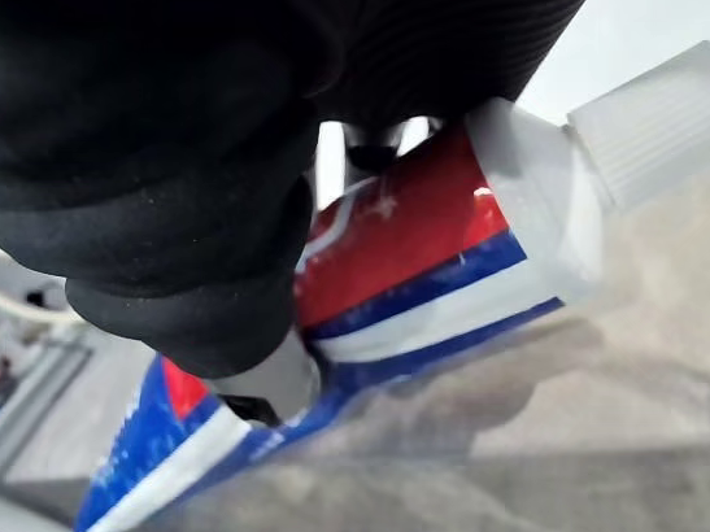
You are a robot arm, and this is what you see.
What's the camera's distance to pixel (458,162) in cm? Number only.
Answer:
9
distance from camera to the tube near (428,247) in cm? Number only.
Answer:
9
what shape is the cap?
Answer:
Roughly cylindrical, with ridges
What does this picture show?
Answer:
A close-up wrist-camera view of black gripper fingers holding a red, white and blue tube over a greyish surface.
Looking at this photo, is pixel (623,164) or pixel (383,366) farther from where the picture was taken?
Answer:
pixel (383,366)
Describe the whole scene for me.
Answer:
A black gripper with ribbed fingers is holding a squeezable tube with a white cap, decorated in red, white and blue. Below it is a blurry grey-beige surface. The background is out of focus, with some indistinct items at the left edge.
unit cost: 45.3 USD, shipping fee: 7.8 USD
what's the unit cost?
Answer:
The unit cost is 45.3 USD.
